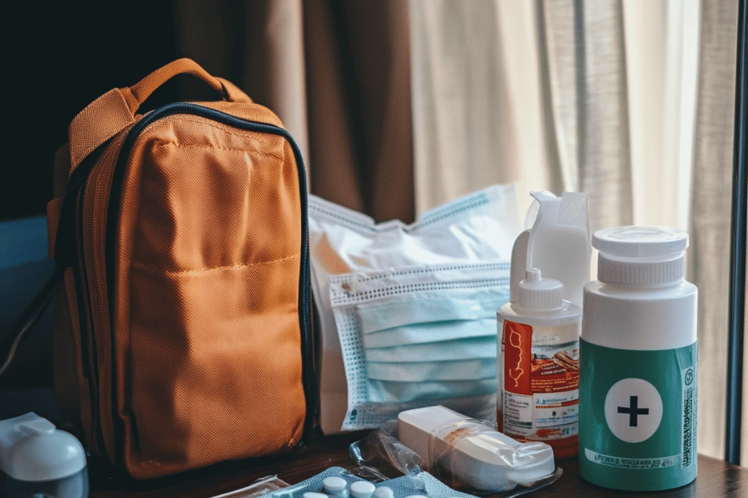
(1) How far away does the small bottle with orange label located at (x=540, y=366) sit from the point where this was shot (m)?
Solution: It's roughly 0.622 metres from the lens.
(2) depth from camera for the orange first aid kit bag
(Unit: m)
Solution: It's roughly 0.601 metres from the lens.
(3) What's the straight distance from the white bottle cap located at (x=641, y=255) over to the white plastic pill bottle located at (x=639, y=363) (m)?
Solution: approx 0.054 metres
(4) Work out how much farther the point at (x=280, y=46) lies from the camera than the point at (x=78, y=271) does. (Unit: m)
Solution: Around 0.138 metres, I think.
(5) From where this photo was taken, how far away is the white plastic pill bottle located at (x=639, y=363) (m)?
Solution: I'd say 0.569 metres.
